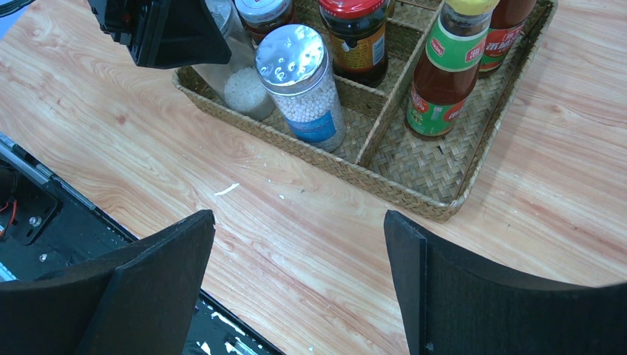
Query: Check whether the blue-labelled shaker sits less than 7.7 inches away from the jaw tips.
Result: yes
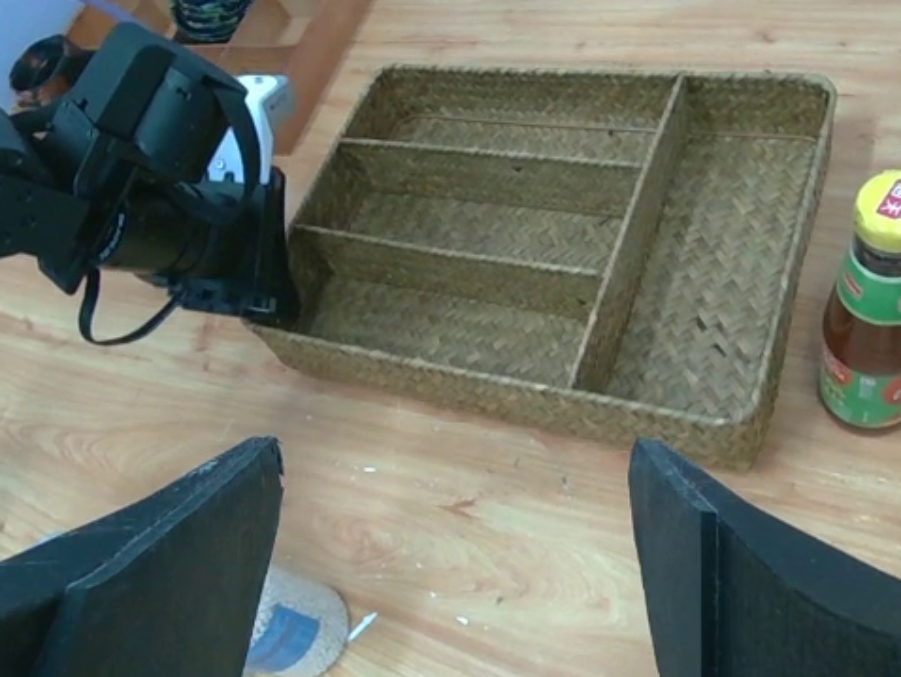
Query: Check whether the sauce bottles at 881,306 sits less than 23 inches away from the jaw tips.
Result: yes
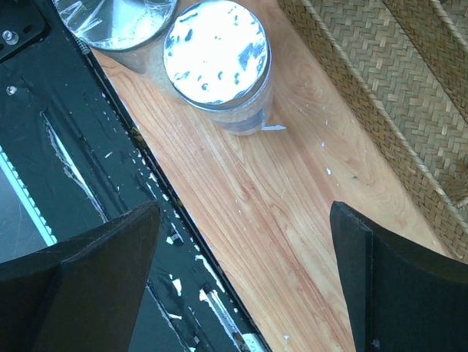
Query: Check whether the black rail at 50,114 sits less than 9 inches away from the jaw tips.
Result: no
